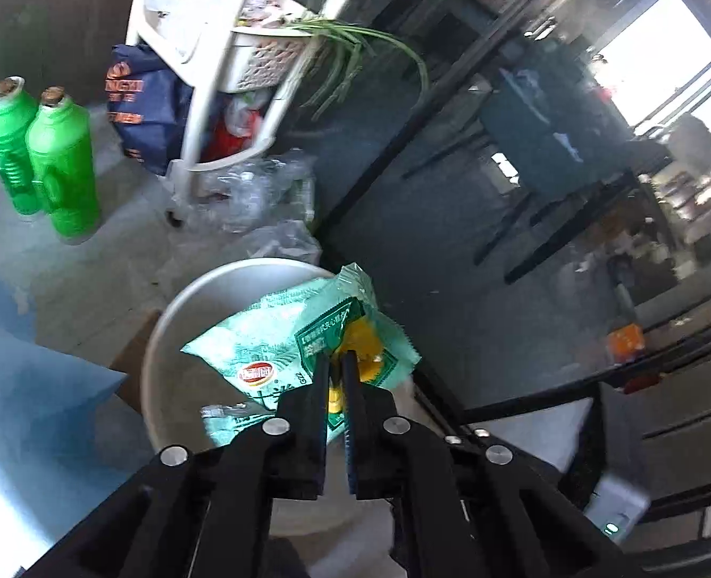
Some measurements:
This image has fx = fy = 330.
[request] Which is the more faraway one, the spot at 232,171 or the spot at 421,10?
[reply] The spot at 232,171.
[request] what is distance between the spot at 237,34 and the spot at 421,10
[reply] 282 millimetres.
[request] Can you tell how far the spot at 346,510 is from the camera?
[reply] 190 millimetres.
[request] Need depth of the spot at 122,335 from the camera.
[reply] 532 millimetres.
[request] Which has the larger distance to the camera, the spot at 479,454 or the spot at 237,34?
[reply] The spot at 237,34.
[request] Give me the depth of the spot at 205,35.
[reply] 309 millimetres.
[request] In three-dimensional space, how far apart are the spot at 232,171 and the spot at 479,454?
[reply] 600 millimetres.
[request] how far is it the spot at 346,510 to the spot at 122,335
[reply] 581 millimetres.
